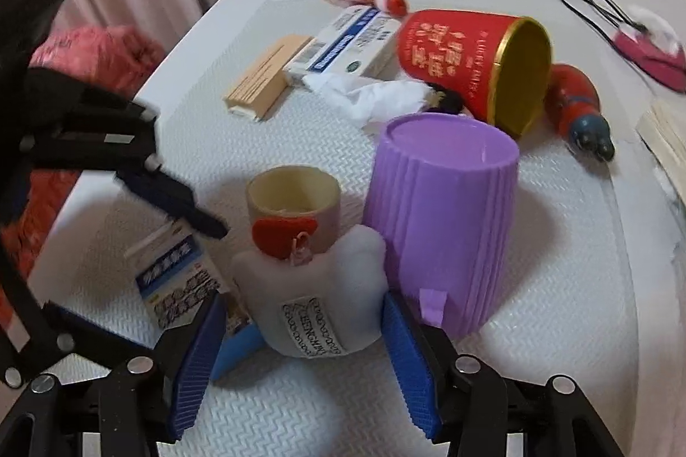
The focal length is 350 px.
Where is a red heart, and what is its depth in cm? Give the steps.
Pixel: (283, 233)
Edges: (252, 237), (307, 238)
Size in pixels = sqrt((307 - 252)^2 + (238 - 237)^2) = 55 px
Physical size ≈ 2.0 cm
Depth = focal length * physical size / size in pixels = 350 * 2.0 / 55 = 12.7 cm
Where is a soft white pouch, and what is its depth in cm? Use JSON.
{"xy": [311, 297], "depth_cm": 11.0}
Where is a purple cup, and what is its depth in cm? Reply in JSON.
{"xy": [446, 219], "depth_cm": 10.0}
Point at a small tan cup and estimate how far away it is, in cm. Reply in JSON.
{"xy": [295, 196], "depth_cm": 15.7}
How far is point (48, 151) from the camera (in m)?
0.121
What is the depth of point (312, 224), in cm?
12.4
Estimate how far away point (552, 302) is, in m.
0.120
